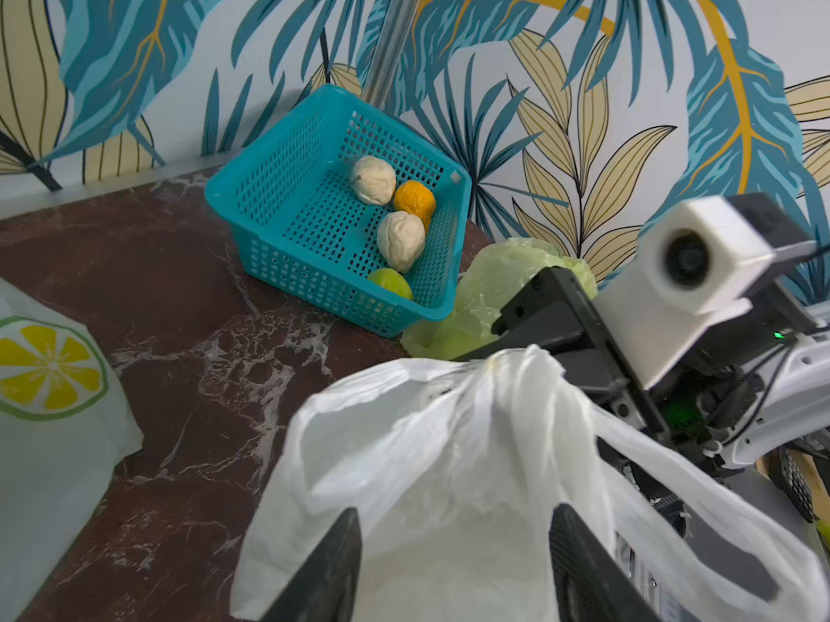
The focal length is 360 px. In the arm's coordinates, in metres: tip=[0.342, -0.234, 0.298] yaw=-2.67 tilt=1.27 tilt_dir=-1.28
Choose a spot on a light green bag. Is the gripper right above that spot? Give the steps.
Light green bag: at (505, 266)
Where the gripper would land: (279, 621)
Offset right in the image ≈ 0.132 m
Offset up in the image ≈ 0.300 m
Image right, in the arm's axes = (cos(yaw), sin(yaw)) = (cos(-2.67), sin(-2.67)) = (-0.891, -0.454)
Image up, in the arm's axes = (-sin(yaw), cos(yaw)) = (0.454, -0.891)
Move = offset right · image right + offset up · image up = 0.132 · (-0.891, -0.454) + 0.300 · (0.454, -0.891) = (0.019, -0.327) m
New position = tip + move = (0.342, -0.234) + (0.019, -0.327) = (0.361, -0.561) m
Distance to move = √(0.019² + (-0.327)²) = 0.328 m
Lined up (within 0.02 m)? 0.328 ≥ 0.02, so no
